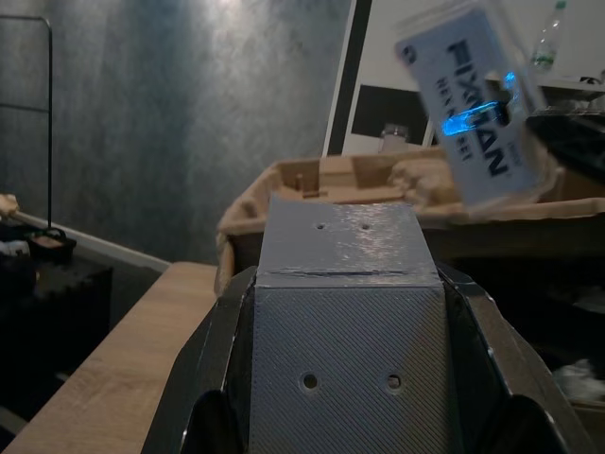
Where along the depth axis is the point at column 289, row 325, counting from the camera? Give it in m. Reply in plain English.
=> In camera coordinates, the point at column 289, row 325 has a depth of 0.086m.
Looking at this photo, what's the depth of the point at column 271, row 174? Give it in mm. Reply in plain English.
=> The point at column 271, row 174 lies at roughly 425mm from the camera.
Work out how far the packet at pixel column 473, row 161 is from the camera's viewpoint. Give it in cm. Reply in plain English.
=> The estimated depth of the packet at pixel column 473, row 161 from the camera is 24.5cm.
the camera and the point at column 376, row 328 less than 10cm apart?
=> Yes.
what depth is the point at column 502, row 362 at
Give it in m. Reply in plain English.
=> Seen from the camera, the point at column 502, row 362 lies at a depth of 0.067m.
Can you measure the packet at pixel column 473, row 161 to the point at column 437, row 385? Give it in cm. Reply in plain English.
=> A straight line from the packet at pixel column 473, row 161 to the point at column 437, row 385 would be 19.6cm long.
